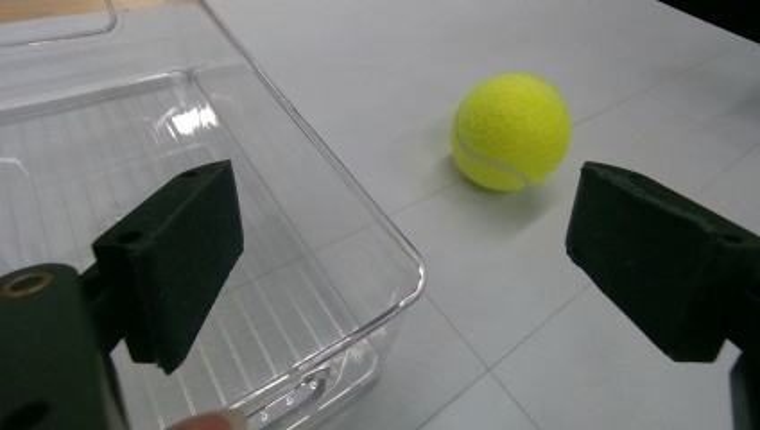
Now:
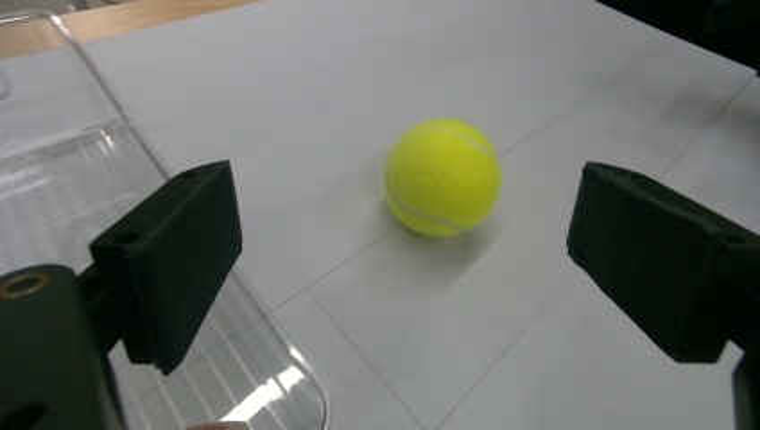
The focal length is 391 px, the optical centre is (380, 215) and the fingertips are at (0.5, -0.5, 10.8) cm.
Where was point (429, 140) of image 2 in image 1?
[504, 87]
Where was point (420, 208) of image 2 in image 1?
[489, 154]
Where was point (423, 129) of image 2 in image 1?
[498, 79]
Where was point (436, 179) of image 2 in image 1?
[509, 123]
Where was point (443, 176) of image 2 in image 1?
[516, 121]
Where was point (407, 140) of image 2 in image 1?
[480, 89]
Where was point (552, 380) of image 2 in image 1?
[615, 335]
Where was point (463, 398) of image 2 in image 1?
[523, 340]
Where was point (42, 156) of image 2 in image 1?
[113, 95]
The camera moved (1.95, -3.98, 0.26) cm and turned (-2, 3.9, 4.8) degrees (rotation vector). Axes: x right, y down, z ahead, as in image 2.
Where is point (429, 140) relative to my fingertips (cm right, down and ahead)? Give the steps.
Match in image 1: (504, 87)
Lens distortion: small
With the camera's turn undone = (504, 87) rotated by (2, -3.9, -4.8) degrees = (465, 65)
Parallax in y = 65 - 140 = -75 px
Pixels from centre = 65 - 215 = -150 px
Depth = (focal length × move down - pixels from centre × move ahead) / parallax = (391 × (-3.98) - (-150) × 0.26) / (-75) = (-1556.18 - (-39)) / (-75) = -1517.18 / (-75) = 20.2 cm
Right of the camera = (x - centre x) × depth / focal length = (429 - 380) × 20.2 / 391 = 2.5 cm
Down from the camera = (y - centre y) × depth / focal length = (140 - 215) × 20.2 / 391 = -3.9 cm
Offset = (right, down, depth) - fingertips = (2.5, -3.9, 20.2) - (0.5, -0.5, 10.8) = (2.0, -3.4, 9.4) cm
Between the fingers? no
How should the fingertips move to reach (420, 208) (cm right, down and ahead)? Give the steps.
Match in image 1: (489, 154)
Lens distortion: small
With the camera's turn undone = (489, 154) rotated by (2, -3.9, -4.8) degrees = (455, 133)
Parallax in y = 133 - 208 = -75 px
Pixels from centre = 133 - 215 = -82 px
Depth = (focal length × move down - pixels from centre × move ahead) / parallax = (391 × (-3.98) - (-82) × 0.26) / (-75) = (-1556.18 - (-21.32)) / (-75) = -1534.86 / (-75) = 20.5 cm
Right of the camera = (x - centre x) × depth / focal length = (420 - 380) × 20.5 / 391 = 2.1 cm
Down from the camera = (y - centre y) × depth / focal length = (208 - 215) × 20.5 / 391 = -0.4 cm
Offset = (right, down, depth) - fingertips = (2.1, -0.4, 20.5) - (0.5, -0.5, 10.8) = (1.6, 0.1, 9.7) cm
Between the fingers? no
